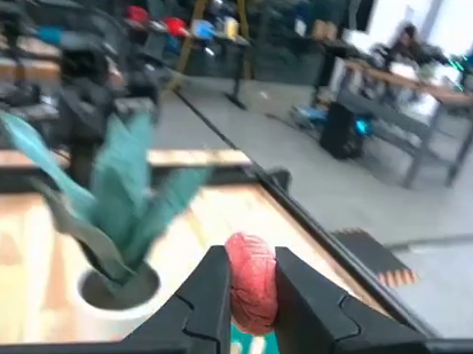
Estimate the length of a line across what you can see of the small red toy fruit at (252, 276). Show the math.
Real span ≈ 2.6 cm
Endpoints: (249, 235), (258, 335)
Span in the image = √((258 − 249)² + (335 − 235)²) = 100 px
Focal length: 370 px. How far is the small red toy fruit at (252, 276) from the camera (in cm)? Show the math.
Distance from the camera = focal length × real span ÷ span in the image = 370 × 2.6 ÷ 100 = 9.6 cm
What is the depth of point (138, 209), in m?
0.344
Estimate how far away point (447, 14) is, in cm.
375.1
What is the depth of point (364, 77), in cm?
334.0
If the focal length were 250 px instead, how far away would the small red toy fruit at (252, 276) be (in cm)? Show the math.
Distance from the camera = focal length × real span ÷ span in the image = 250 × 2.6 ÷ 100 = 6.5 cm
